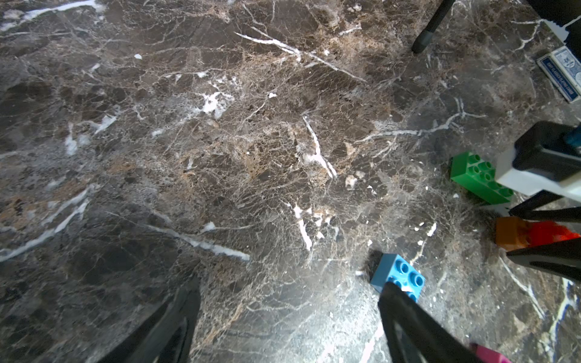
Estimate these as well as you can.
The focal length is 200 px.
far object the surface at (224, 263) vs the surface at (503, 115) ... the surface at (503, 115)
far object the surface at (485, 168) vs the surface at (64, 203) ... the surface at (485, 168)
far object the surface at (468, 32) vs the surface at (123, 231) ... the surface at (468, 32)
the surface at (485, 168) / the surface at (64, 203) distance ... 409 mm
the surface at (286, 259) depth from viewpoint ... 178 mm
